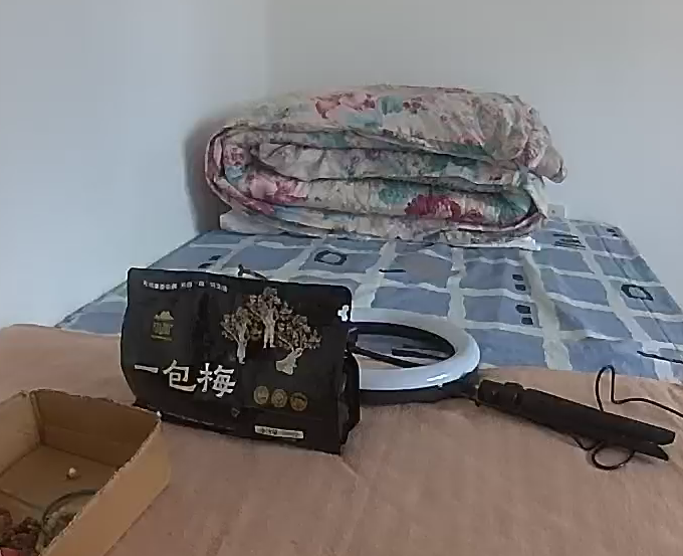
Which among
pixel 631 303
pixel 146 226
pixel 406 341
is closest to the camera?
pixel 406 341

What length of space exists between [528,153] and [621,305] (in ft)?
1.17

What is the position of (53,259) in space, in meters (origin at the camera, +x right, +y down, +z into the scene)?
(-0.448, -0.045, 0.903)

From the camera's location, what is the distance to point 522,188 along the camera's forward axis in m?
1.23

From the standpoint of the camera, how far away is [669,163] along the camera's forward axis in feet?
5.15

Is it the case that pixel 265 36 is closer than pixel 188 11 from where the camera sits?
No

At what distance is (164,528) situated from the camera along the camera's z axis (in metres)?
0.44

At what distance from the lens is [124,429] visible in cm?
50.3

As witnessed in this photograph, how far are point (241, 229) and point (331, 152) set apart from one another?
264 millimetres

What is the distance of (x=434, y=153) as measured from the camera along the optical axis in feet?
4.06

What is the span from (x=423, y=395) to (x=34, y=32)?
75.3 cm

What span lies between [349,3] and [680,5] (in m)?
0.92

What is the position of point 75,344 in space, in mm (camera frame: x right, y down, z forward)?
(-348, 75, 758)

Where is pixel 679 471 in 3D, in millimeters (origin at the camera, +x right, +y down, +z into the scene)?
(328, 170, 511)

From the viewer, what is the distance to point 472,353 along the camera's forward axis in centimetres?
69.0

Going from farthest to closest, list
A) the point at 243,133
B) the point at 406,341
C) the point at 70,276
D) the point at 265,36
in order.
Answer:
1. the point at 265,36
2. the point at 243,133
3. the point at 70,276
4. the point at 406,341

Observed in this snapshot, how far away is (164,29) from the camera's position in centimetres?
116.3

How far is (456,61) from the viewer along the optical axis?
163.5 centimetres

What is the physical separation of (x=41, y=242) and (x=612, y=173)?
1.44m

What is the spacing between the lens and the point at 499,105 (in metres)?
1.21

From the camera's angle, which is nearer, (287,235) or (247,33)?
(287,235)

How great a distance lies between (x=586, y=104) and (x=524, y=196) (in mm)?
560

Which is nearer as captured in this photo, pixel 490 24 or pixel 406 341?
pixel 406 341
